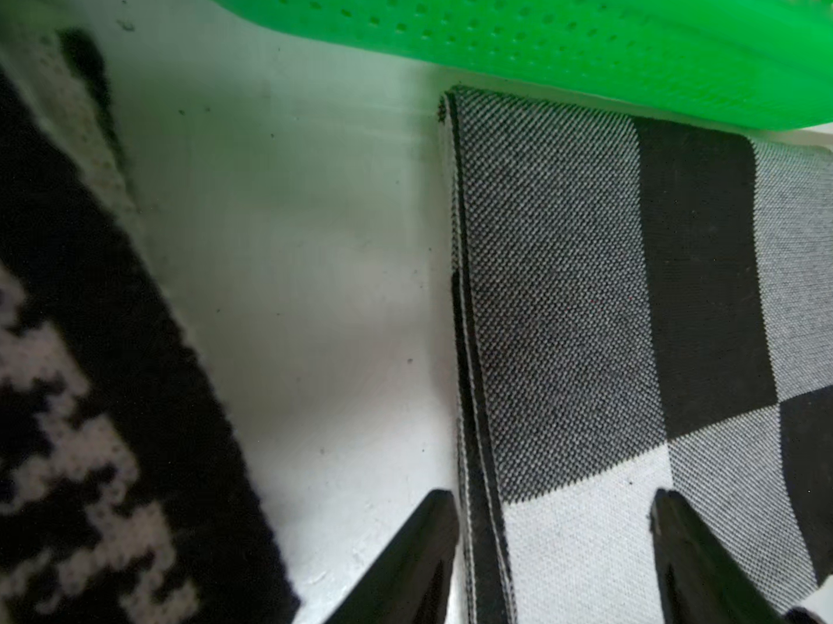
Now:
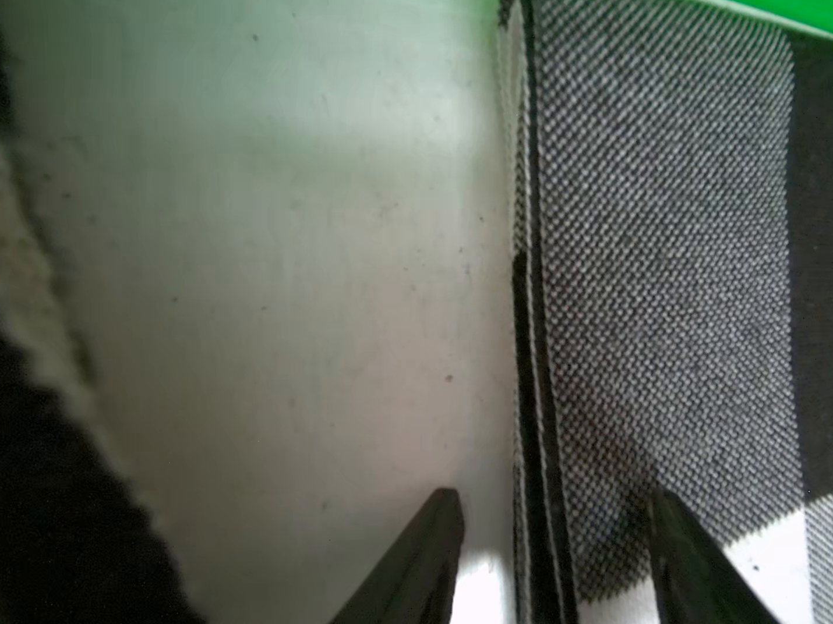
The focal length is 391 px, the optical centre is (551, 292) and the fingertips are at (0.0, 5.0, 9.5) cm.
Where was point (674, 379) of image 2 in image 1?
[565, 353]
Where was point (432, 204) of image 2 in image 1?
[394, 241]
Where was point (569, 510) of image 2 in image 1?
[493, 440]
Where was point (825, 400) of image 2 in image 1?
[679, 368]
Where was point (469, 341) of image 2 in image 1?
[423, 333]
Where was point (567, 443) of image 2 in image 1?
[491, 395]
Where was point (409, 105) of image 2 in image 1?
[377, 174]
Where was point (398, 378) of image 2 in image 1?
[373, 360]
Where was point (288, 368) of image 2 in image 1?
[296, 355]
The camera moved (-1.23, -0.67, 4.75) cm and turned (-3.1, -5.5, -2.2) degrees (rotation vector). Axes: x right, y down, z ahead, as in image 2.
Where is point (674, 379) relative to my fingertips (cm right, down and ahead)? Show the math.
Same point in image 1: (565, 353)
Lens distortion: small
With the camera's turn undone = (565, 353) rotated by (3.1, 5.5, 2.2) degrees = (601, 333)
Shift in x = 601 - 674 = -73 px
Pixels from centre = 601 - 551 = 50 px
Depth = (focal length × move right - pixels from centre × move ahead) / shift = (391 × (-1.23) - 50 × 4.75) / (-73) = (-480.93 - 237.5) / (-73) = -718.43 / (-73) = 9.8 cm
Right of the camera = (x - centre x) × depth / focal length = (674 - 551) × 9.8 / 391 = 3.1 cm
Down from the camera = (y - centre y) × depth / focal length = (379 - 292) × 9.8 / 391 = 2.2 cm
From the fingertips = (right, down, depth) - fingertips = (3.1, 2.2, 9.8) - (0.0, 5.0, 9.5) = (3.1, -2.8, 0.3) cm
Between the fingers? no
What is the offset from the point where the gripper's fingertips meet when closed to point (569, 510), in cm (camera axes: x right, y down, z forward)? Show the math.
Same point in image 1: (493, 440)
Lens distortion: small
With the camera's turn undone = (493, 440) rotated by (3.1, 5.5, 2.2) degrees = (527, 413)
Shift in y = 413 - 510 = -97 px
Pixels from centre = 413 - 292 = 121 px
Depth = (focal length × move down - pixels from centre × move ahead) / shift = (391 × (-0.67) - 121 × 4.75) / (-97) = (-261.97 - 574.75) / (-97) = -836.72 / (-97) = 8.6 cm
Right of the camera ≈ 0.4 cm
Down from the camera ≈ 4.5 cm
From the fingertips = (right, down, depth) - fingertips = (0.4, 4.5, 8.6) - (0.0, 5.0, 9.5) = (0.4, -0.5, -0.9) cm
Between the fingers? yes
